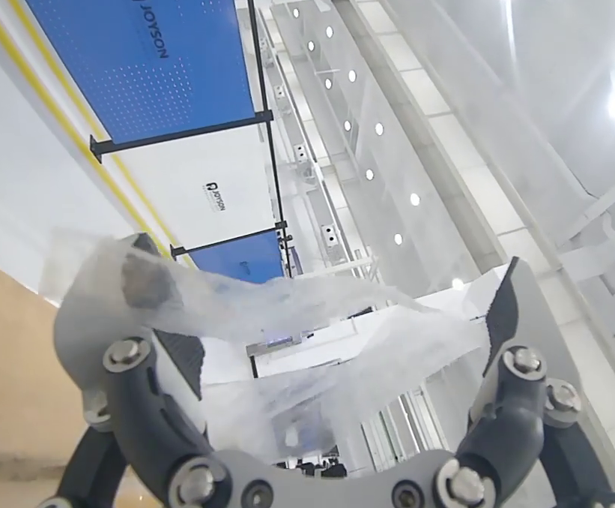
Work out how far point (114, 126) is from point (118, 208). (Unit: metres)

0.55 m

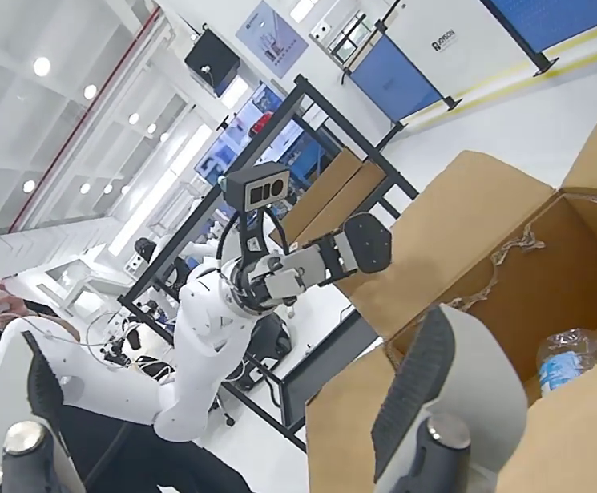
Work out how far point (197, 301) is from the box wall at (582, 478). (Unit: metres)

0.40 m

